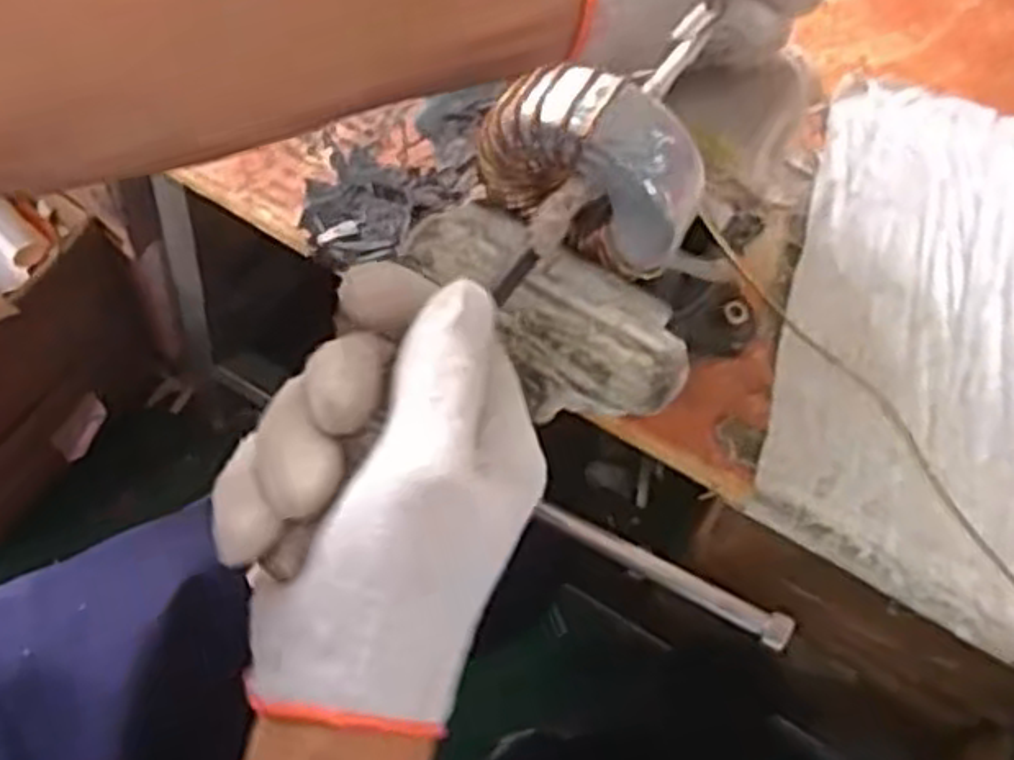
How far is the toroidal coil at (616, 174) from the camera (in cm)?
36.2
